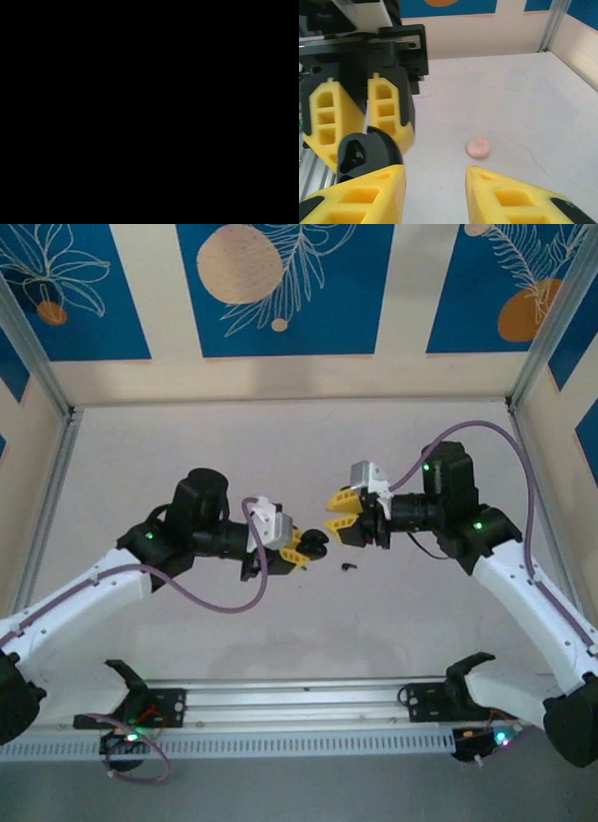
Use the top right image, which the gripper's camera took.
For the fingertips to be even with the pale pink disc at (478, 146), the arm must advance twenty-eight centimetres.
To be in line with the pale pink disc at (478, 146), the fingertips should slide nine centimetres to the right.
